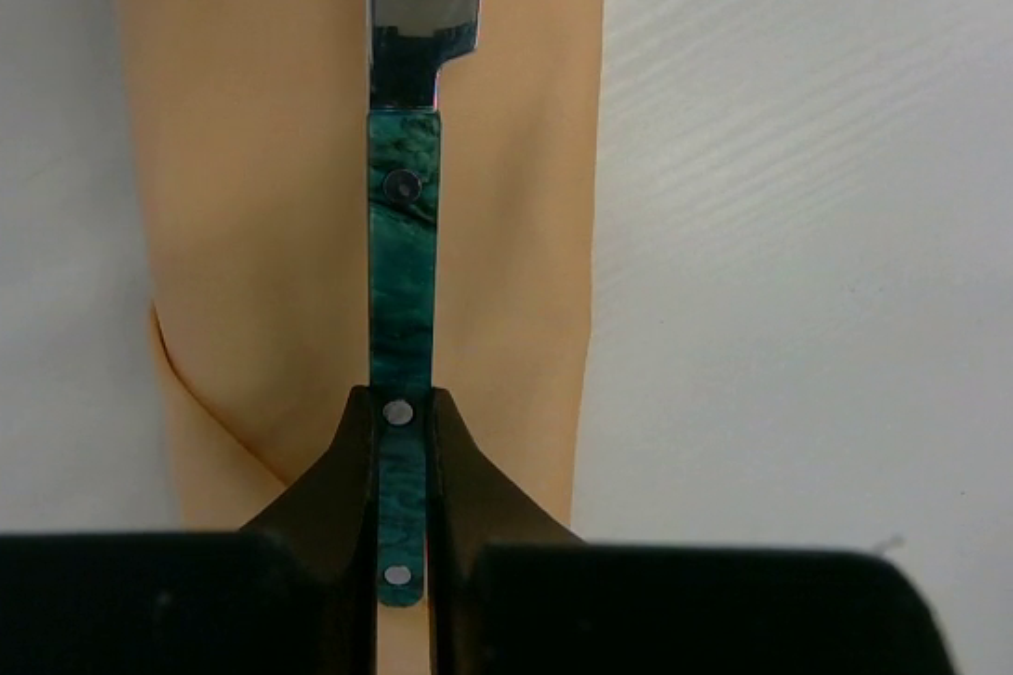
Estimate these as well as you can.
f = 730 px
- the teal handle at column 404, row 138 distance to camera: 112 mm.
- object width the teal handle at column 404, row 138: 11 mm.
